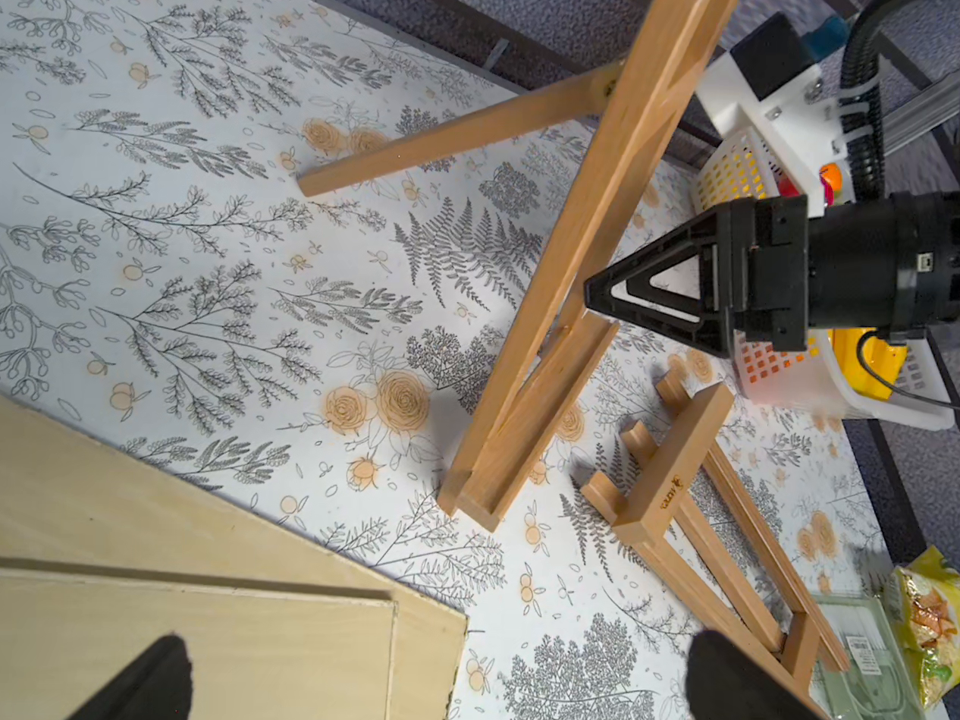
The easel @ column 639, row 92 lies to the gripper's right.
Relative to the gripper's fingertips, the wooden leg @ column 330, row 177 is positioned seven centimetres to the left, four centimetres up and twenty-nine centimetres forward.
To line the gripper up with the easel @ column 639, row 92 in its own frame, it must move nine centimetres up.
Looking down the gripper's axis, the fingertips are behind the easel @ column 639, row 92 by thirteen centimetres.
